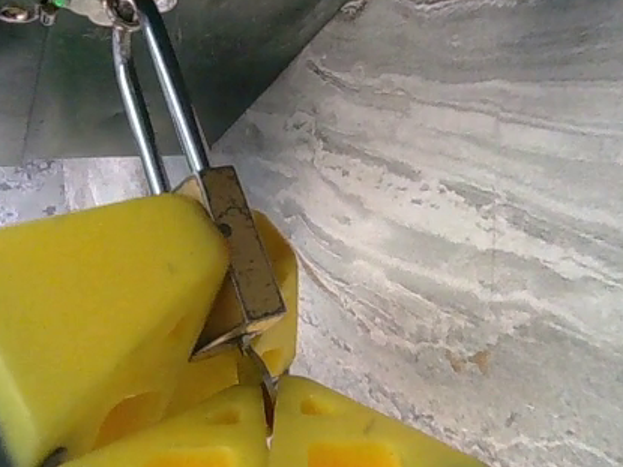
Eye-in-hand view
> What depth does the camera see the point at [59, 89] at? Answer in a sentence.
From the lens, the point at [59, 89] is about 146 mm away.
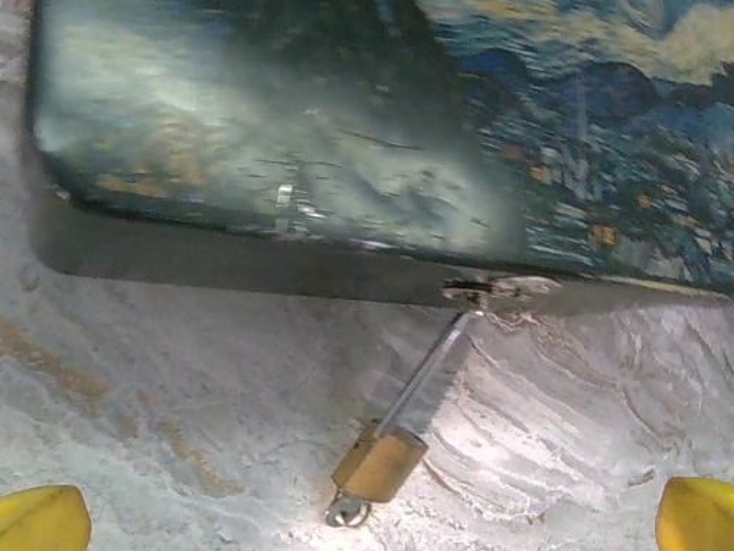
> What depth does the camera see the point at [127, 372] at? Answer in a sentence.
From the lens, the point at [127, 372] is about 170 mm away.
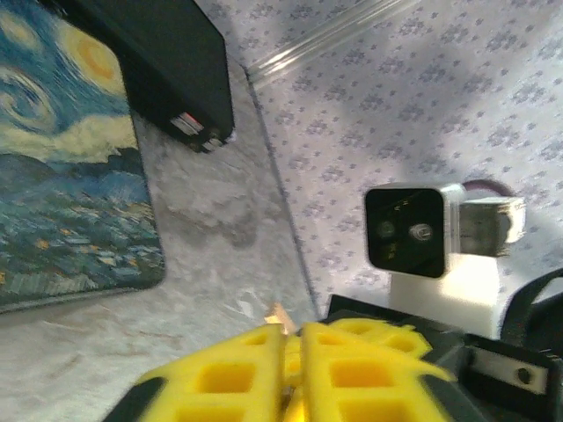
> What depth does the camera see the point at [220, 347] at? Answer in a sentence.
From the lens, the point at [220, 347] is about 75 mm away.
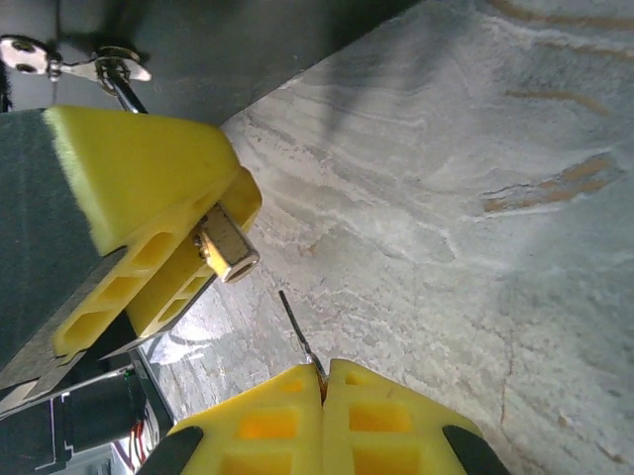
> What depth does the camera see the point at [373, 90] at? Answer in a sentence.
From the lens, the point at [373, 90] is about 105 mm away.
